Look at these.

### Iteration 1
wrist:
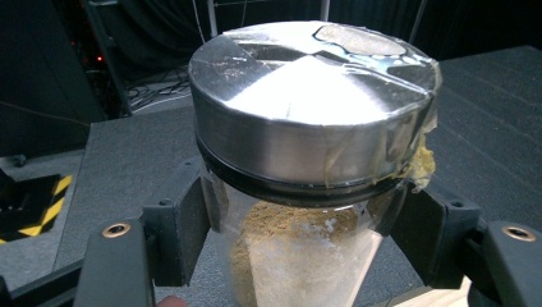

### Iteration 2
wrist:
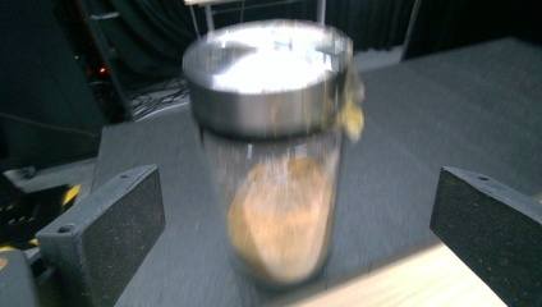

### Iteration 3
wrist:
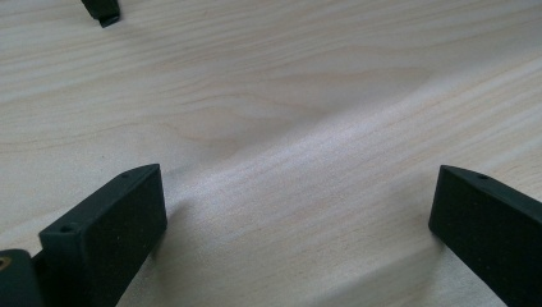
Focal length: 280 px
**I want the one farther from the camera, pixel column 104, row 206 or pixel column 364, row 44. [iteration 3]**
Pixel column 364, row 44

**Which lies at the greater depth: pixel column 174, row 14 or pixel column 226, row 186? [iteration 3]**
Pixel column 174, row 14

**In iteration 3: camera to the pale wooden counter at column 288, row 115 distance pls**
About 15 cm

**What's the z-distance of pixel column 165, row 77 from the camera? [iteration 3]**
About 16 cm

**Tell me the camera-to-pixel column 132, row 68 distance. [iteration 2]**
About 182 cm

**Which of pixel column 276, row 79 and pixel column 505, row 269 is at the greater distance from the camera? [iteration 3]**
Pixel column 276, row 79

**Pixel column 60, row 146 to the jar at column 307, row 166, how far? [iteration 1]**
About 175 cm

